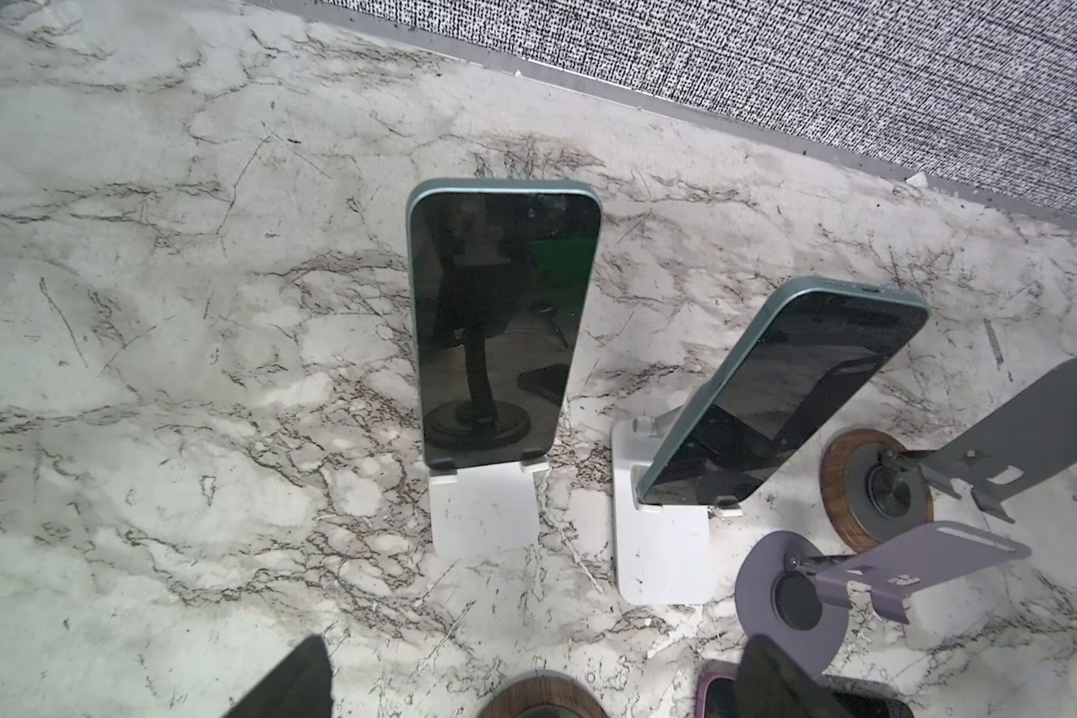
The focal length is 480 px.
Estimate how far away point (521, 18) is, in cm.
40.9
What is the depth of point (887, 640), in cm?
33.2
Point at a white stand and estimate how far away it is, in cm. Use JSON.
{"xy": [486, 514], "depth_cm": 29.5}
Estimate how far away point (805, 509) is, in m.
0.346
